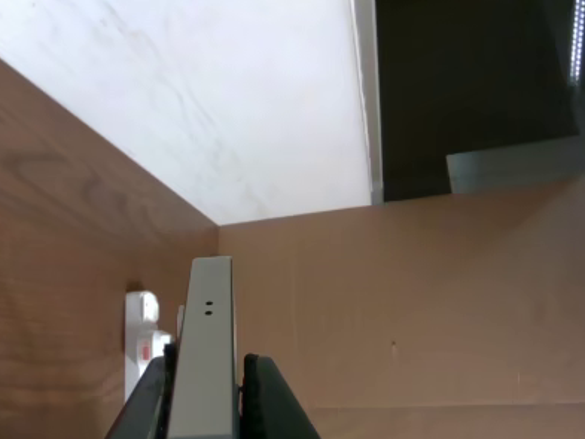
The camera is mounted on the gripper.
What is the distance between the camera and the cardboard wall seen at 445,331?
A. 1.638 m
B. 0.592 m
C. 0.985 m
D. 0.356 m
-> C
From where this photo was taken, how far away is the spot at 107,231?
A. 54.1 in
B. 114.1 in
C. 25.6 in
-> C
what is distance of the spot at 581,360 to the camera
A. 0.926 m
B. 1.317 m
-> A
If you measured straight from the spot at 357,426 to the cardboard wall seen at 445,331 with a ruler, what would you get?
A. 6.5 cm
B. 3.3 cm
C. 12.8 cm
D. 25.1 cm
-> D
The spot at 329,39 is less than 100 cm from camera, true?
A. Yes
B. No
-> A
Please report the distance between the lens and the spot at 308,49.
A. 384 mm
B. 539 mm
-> B
